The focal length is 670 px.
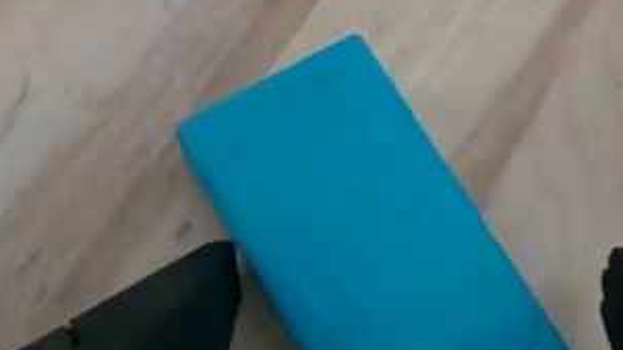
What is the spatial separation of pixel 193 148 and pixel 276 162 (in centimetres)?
1.2

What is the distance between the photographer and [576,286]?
0.356 ft

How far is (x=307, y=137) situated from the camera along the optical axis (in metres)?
0.10

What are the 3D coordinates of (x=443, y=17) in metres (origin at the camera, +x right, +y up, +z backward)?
(0.025, 0.029, -0.121)

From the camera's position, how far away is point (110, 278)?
103 millimetres

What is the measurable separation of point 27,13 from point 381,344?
80 millimetres

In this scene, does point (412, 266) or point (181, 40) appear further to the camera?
point (181, 40)

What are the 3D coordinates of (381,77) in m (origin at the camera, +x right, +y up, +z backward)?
(0.011, 0.015, -0.101)

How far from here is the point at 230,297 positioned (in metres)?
0.10

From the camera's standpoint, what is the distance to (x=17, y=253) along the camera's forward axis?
103 mm

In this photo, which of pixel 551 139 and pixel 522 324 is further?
pixel 551 139

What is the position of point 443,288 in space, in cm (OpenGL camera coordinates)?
(1.9, -1.6, -9.3)

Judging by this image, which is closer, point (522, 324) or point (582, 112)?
point (522, 324)

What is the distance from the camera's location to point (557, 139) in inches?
4.57

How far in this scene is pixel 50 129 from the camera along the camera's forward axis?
0.11 m

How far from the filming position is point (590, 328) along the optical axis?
0.351ft

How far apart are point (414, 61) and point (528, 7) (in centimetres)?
2.6

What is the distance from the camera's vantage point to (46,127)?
0.11m

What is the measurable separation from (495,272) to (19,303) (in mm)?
69

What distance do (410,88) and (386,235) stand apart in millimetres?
33

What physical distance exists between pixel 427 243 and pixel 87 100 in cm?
6.0
